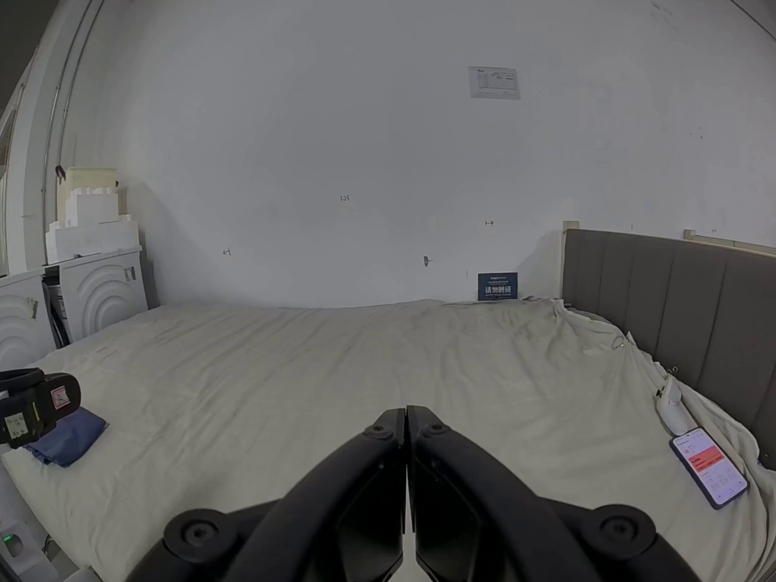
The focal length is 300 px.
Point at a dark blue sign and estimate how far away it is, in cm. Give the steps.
Location: (493, 285)
Opposite edges: (478, 287), (517, 286)
Apparent size = √((517 - 478)² + (287 - 286)²) = 39 px
Actual size ≈ 17.4 cm
Depth = focal length · actual size / apparent size = 300 · 17.4 / 39 = 133.8 cm
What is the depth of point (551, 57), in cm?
102.5
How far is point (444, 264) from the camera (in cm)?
124.8
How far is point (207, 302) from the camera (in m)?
1.31
